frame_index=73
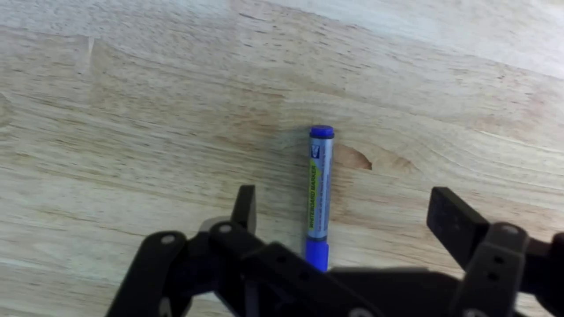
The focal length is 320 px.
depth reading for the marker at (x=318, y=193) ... 24.9 cm
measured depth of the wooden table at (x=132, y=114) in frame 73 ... 24.4 cm
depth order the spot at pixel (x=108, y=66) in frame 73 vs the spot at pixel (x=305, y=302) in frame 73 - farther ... the spot at pixel (x=108, y=66) in frame 73
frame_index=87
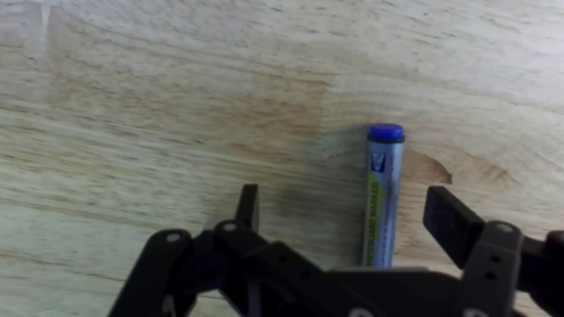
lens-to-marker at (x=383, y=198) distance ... 16.8 cm
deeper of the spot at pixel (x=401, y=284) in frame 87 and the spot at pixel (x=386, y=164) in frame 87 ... the spot at pixel (x=386, y=164) in frame 87
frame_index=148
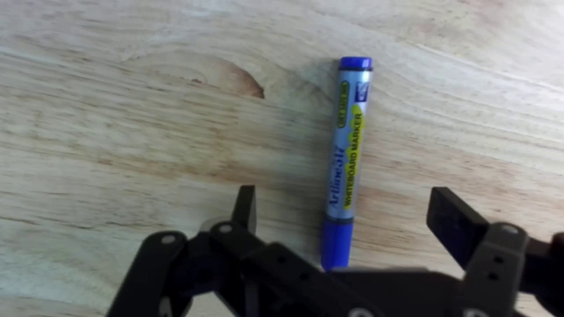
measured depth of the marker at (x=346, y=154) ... 18.0 cm
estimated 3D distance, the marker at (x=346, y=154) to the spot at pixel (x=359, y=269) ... 9.1 cm
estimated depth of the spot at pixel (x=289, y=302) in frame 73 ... 8.0 cm
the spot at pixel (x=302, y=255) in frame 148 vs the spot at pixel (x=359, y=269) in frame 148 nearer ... the spot at pixel (x=359, y=269) in frame 148
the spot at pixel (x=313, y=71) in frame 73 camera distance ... 24.0 cm
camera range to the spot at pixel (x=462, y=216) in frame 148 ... 13.0 cm
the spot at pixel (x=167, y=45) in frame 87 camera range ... 16.1 cm
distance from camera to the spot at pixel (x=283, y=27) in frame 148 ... 17.2 cm
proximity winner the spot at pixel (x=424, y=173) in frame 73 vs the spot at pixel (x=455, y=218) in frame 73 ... the spot at pixel (x=455, y=218) in frame 73
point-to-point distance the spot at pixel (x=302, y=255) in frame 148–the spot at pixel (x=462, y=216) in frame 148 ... 10.9 cm
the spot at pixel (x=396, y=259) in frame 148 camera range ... 22.0 cm
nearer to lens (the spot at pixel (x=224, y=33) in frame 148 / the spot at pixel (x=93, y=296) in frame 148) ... the spot at pixel (x=224, y=33) in frame 148
